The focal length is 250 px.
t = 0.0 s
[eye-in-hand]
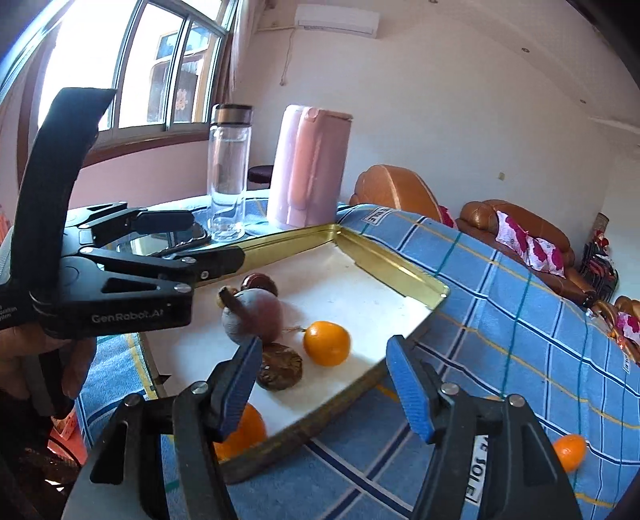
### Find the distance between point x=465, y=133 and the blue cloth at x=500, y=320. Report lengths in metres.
approx. 2.57 m

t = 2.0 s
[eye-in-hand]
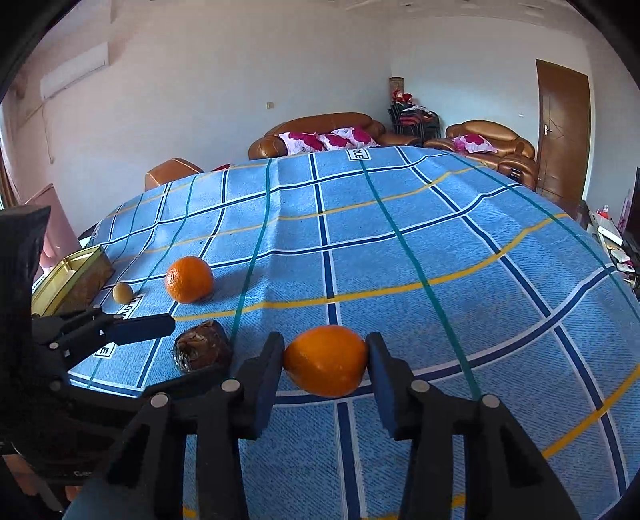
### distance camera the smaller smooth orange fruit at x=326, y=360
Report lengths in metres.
approx. 0.10 m

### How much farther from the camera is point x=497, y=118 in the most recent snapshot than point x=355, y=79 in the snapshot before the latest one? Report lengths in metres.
0.54 m

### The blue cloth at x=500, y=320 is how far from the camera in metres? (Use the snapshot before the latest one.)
approx. 0.29 m

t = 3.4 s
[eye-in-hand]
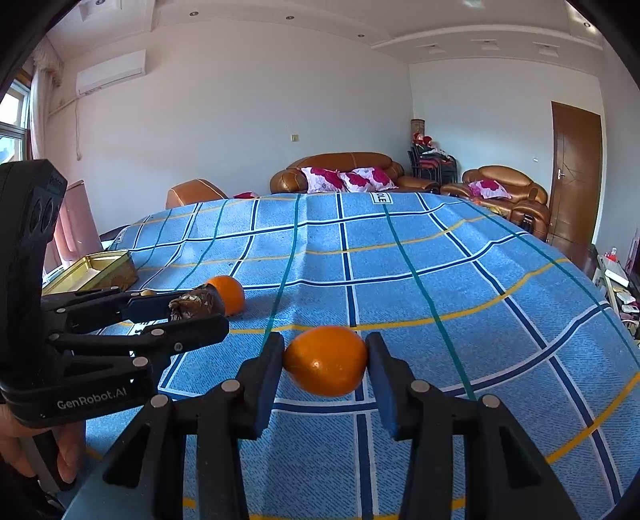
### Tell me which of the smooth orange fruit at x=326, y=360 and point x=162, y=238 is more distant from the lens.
point x=162, y=238

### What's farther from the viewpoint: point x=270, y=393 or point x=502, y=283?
point x=502, y=283

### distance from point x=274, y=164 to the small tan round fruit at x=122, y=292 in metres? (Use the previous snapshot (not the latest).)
approx. 0.31 m

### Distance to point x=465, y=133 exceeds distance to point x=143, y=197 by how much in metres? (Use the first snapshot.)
approx. 0.80 m

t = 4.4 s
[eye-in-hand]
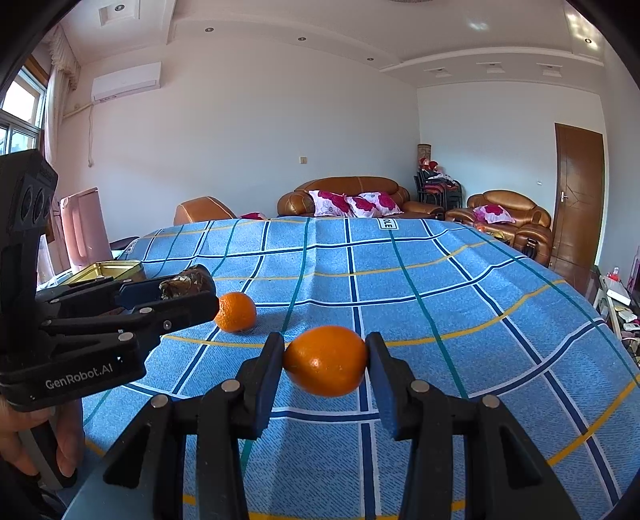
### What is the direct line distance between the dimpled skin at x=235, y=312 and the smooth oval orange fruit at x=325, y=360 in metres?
approx. 0.15 m

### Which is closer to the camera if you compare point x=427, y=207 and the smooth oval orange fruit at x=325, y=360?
the smooth oval orange fruit at x=325, y=360

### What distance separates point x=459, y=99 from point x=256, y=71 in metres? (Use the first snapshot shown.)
approx. 2.08 m

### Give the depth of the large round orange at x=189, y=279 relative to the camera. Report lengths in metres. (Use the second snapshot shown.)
approx. 0.19 m

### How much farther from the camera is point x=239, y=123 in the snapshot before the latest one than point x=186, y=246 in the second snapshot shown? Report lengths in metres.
1.91 m

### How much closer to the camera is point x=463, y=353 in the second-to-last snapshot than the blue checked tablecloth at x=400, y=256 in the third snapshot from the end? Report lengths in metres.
0.05 m

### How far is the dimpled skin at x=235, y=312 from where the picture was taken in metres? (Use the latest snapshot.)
approx. 0.23 m

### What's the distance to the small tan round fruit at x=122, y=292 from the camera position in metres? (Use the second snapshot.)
approx. 0.22 m

